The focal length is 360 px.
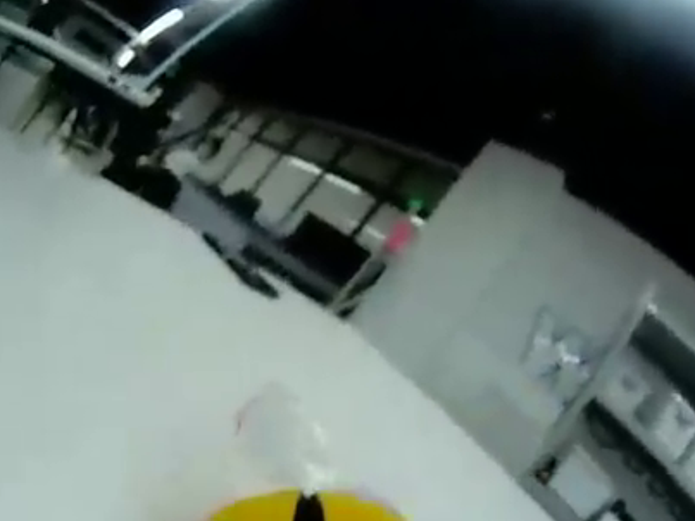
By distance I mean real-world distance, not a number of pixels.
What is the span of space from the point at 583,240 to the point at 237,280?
2.780m

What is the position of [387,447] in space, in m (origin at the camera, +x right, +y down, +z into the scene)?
(0.042, 0.177, 0.317)

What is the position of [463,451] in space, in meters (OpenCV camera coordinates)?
(0.216, 0.326, 0.565)

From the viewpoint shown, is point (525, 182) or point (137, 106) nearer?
point (137, 106)

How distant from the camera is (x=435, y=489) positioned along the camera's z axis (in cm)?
30.0

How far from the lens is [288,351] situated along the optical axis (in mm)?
377

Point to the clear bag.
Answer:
[280, 432]

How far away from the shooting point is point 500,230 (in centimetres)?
264.3

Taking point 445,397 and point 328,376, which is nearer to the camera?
point 328,376

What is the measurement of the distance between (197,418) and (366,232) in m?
3.846

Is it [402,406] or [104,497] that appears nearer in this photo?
[104,497]

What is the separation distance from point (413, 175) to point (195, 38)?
3.776 meters

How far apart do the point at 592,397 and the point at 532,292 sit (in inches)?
40.24

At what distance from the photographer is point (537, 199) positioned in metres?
2.622

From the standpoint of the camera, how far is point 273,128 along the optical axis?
504.9 centimetres

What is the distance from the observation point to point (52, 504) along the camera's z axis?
5.8 centimetres

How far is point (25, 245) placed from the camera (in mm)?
156

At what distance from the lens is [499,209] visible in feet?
8.885
